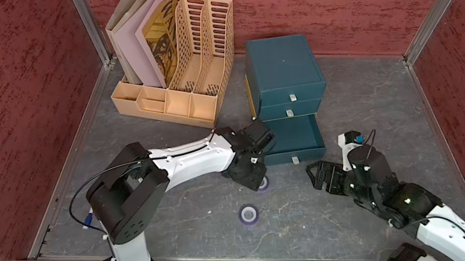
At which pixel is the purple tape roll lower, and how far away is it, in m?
(248, 214), 0.857 m
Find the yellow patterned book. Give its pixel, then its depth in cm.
(160, 33), 100.6 cm
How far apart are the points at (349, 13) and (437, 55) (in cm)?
33.9
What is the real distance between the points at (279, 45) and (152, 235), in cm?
62.9
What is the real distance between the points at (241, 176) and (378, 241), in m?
0.398
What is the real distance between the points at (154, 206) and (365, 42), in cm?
101.2
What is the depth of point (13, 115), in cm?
77.4
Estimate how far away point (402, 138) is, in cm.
101.6
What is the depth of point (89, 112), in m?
1.124
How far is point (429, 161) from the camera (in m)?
0.966
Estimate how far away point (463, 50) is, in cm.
99.4
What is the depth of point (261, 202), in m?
0.883
